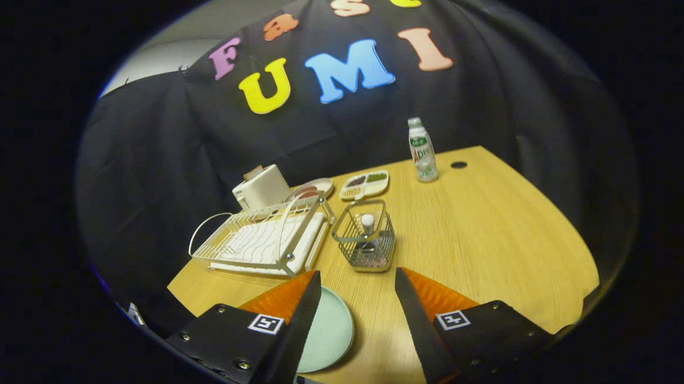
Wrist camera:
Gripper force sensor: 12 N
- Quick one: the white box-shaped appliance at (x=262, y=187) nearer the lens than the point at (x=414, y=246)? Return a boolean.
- false
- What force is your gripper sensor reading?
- The gripper force sensor reads 12 N.
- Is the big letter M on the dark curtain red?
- Blue
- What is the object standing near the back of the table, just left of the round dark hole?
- It is a white bottle with a green and white label.
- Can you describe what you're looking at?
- I see a light wooden table with a dish rack, a wire basket, a bottle, a divided tray and a plate, in front of a dark curtain with colourful letters, with my gripper jaws at the bottom.
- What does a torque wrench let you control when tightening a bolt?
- How much torque is applied
